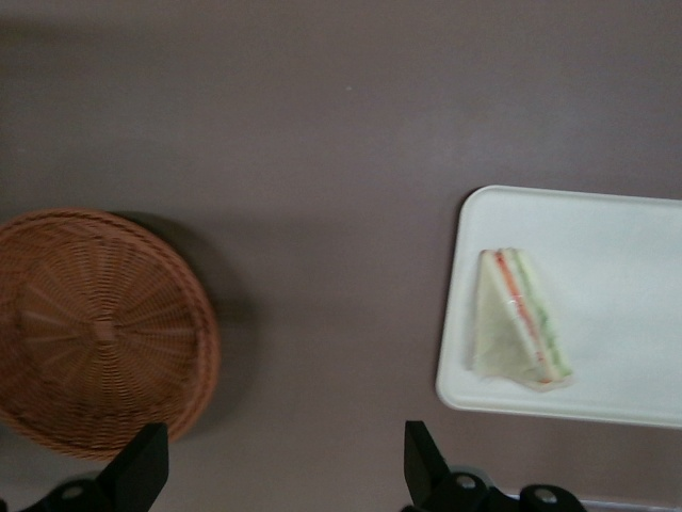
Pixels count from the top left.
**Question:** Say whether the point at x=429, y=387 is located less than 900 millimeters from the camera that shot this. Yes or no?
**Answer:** Yes.

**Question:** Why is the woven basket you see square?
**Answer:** The woven basket isn't square; it's round.

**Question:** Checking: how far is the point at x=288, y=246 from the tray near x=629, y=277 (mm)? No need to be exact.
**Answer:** 387 millimeters.

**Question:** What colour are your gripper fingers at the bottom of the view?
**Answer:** My gripper fingers are black.

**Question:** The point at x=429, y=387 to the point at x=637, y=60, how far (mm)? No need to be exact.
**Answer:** 416 millimeters.

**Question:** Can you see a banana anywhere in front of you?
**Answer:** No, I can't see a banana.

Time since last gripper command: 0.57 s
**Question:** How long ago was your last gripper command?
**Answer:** 0.57 seconds ago

